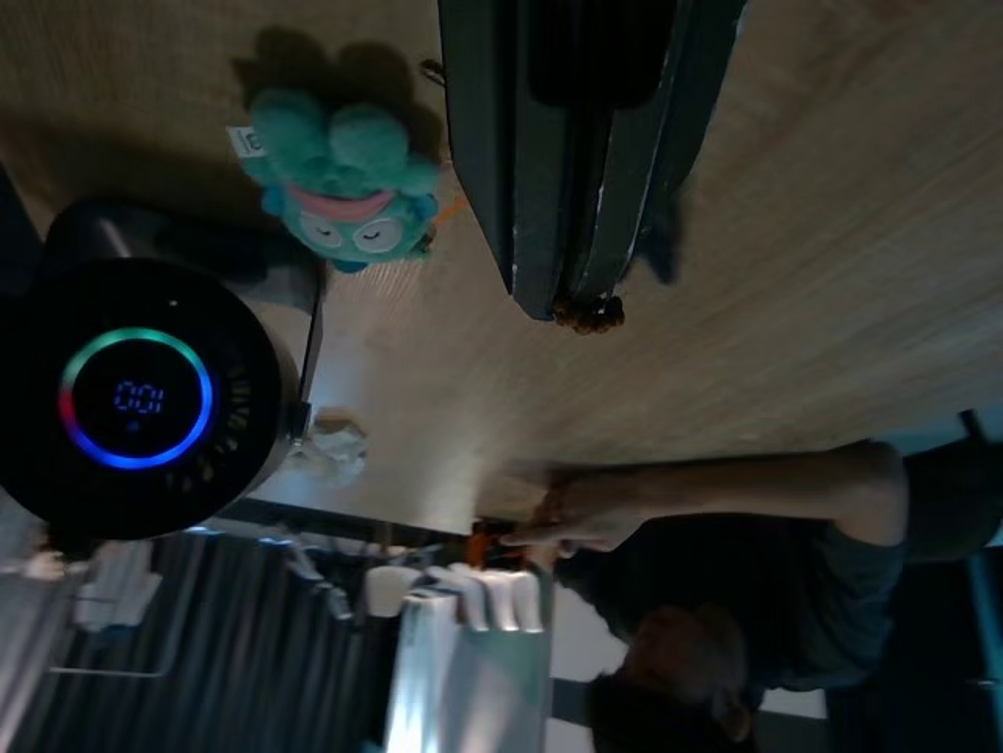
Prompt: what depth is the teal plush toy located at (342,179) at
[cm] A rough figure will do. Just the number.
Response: 25

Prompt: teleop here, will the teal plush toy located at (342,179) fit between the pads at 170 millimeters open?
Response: yes

